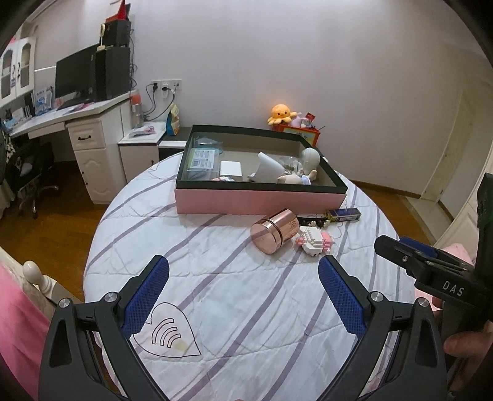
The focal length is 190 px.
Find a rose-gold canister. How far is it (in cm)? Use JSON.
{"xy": [271, 231], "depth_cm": 22.6}
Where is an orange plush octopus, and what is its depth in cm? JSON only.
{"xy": [281, 113], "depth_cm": 121.0}
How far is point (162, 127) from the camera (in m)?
1.237
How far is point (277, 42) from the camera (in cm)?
98.9
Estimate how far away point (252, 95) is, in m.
1.270
